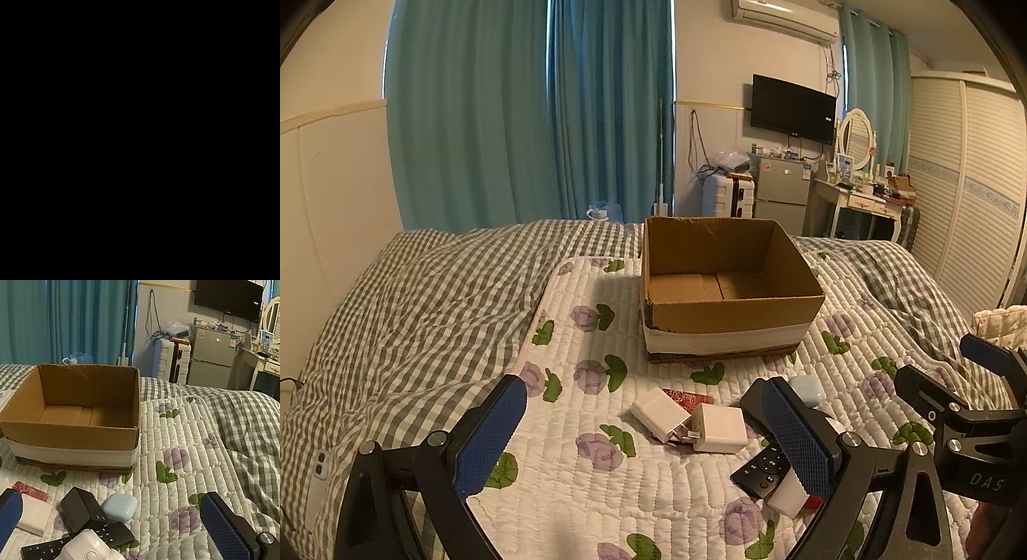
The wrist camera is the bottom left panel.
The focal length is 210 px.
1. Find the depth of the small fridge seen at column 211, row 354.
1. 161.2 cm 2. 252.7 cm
1.
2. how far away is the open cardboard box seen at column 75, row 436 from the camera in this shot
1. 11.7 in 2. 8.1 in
1.
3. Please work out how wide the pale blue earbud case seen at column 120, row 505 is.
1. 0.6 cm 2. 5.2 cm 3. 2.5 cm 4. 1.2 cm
2.
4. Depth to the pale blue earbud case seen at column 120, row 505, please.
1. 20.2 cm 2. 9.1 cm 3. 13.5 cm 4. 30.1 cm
4.
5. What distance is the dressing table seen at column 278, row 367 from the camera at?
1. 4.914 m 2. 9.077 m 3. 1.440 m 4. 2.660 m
3.
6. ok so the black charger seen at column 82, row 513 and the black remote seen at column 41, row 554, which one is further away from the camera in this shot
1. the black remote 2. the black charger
2.
